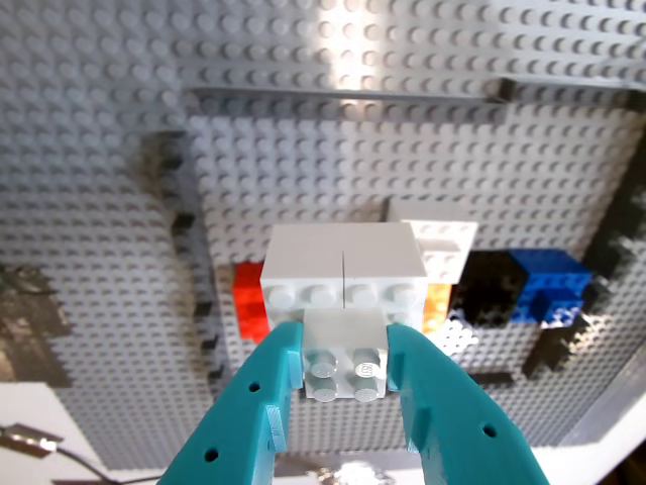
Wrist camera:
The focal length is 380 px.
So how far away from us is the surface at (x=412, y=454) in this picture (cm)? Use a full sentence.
The depth of the surface at (x=412, y=454) is 32.4cm.
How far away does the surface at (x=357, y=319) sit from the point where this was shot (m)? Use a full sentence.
The camera is separated from the surface at (x=357, y=319) by 0.160m.
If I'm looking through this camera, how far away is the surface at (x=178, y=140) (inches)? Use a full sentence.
In camera coordinates, the surface at (x=178, y=140) has a depth of 5.2in.
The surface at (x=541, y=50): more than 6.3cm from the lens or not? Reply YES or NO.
YES
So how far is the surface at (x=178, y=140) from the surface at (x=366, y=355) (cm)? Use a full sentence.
The estimated distance from the surface at (x=366, y=355) to the surface at (x=178, y=140) is 10.5cm.
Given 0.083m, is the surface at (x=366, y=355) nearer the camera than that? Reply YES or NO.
NO
